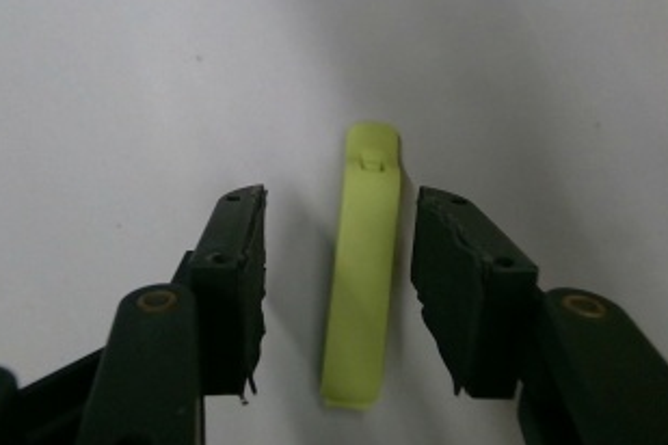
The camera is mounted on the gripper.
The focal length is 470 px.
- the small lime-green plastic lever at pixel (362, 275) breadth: 14 millimetres
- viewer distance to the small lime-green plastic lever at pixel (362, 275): 106 millimetres
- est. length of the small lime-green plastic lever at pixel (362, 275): 68 millimetres
